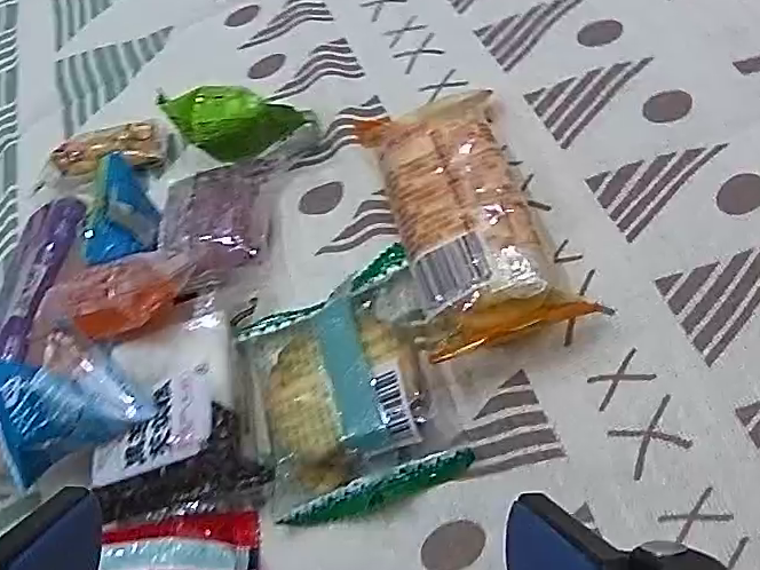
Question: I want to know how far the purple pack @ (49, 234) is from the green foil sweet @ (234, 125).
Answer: Roughly 84 millimetres in a straight line.

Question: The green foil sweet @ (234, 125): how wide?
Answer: Something like 29 millimetres.

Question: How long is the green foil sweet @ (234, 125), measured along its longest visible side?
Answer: around 52 millimetres

